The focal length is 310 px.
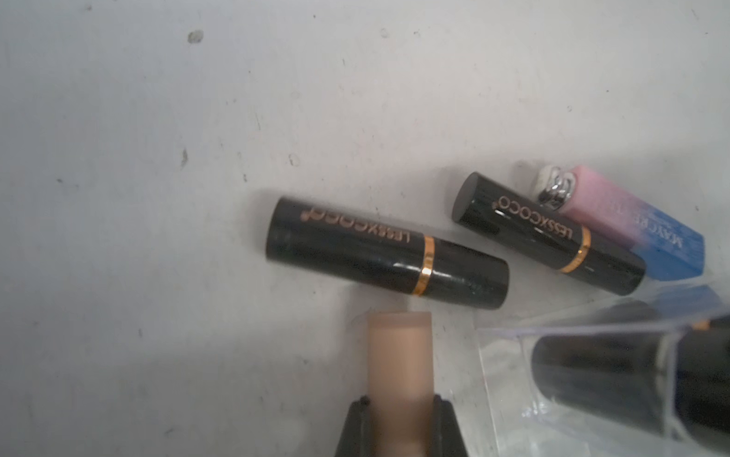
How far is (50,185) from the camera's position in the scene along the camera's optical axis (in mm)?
104

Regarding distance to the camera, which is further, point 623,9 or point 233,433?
point 623,9

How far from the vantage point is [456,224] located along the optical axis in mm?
125

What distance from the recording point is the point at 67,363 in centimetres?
9.4

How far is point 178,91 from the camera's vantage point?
11.8 cm

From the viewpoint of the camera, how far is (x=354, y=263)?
0.327ft

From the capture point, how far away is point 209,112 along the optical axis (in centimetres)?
11.8

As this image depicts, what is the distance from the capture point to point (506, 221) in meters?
0.11

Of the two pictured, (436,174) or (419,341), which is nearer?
(419,341)

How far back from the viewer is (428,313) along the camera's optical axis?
0.09 metres

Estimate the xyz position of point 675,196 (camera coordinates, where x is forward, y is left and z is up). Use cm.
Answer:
(15.1, -16.5, 1.6)

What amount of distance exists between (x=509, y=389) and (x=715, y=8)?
0.963ft

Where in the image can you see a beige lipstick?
[400,355]

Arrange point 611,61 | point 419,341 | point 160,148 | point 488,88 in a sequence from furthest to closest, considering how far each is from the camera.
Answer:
1. point 611,61
2. point 488,88
3. point 160,148
4. point 419,341

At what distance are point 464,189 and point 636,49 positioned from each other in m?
0.16

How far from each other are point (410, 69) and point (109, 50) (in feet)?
0.36

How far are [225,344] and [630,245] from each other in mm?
158

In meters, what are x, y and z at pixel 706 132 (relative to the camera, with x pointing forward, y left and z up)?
(0.167, -0.203, 0.054)
